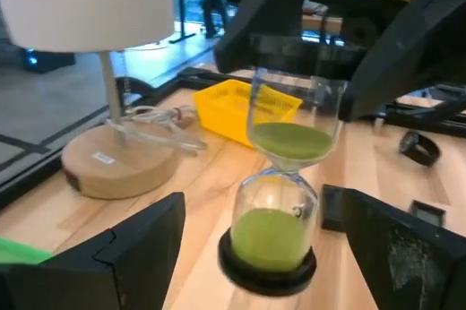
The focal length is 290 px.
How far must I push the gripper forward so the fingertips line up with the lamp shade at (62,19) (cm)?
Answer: 16.1 cm along the approach axis.
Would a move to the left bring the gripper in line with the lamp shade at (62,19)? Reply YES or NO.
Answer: YES
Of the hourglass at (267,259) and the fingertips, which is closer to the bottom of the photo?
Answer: The hourglass at (267,259) is nearer the bottom of the photo than the fingertips.
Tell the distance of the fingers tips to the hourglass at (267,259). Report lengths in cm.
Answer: Estimated at 2.3 cm.
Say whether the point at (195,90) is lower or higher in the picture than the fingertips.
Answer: In the picture, the point at (195,90) appears higher than the fingertips.
